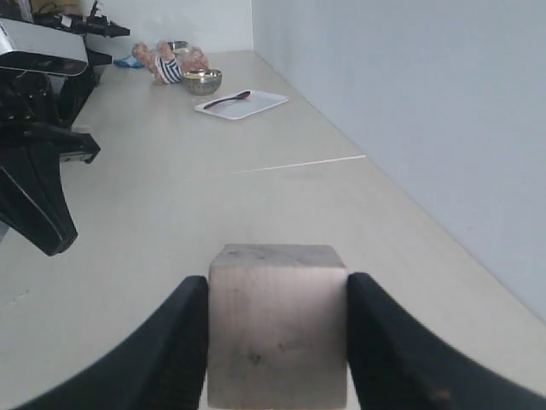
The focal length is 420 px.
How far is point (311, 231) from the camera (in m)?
0.659
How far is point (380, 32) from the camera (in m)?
0.724
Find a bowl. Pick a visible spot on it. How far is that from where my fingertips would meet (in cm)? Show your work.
Where the fingertips would meet: pixel (277, 307), depth ~ 12.0 cm
Bowl: pixel (200, 81), depth ~ 126.4 cm
Ahead = object depth - fingertip depth = 126.4 - 12.0 = 114.4 cm
Right of the fingertips ~ -21.7 cm
Down from the fingertips ~ -35.7 cm
Distance = sqrt(ahead**2 + right**2 + down**2) = sqrt(114.4**2 + (-21.7)**2 + (-35.7)**2) = 121.8 cm
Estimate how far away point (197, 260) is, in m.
0.611
